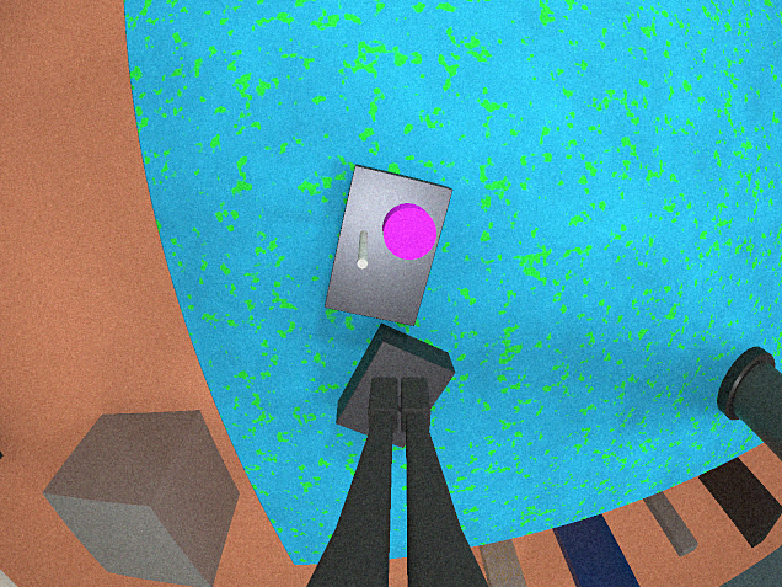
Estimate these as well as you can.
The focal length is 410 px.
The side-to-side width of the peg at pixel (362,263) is 0.5cm.
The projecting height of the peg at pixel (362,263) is 6.5cm.
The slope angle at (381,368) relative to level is 0 deg.
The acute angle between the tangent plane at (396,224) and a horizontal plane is 1 deg.
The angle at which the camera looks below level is 69 deg.
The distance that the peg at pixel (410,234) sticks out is 1.8cm.
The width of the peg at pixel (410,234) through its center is 3.1cm.
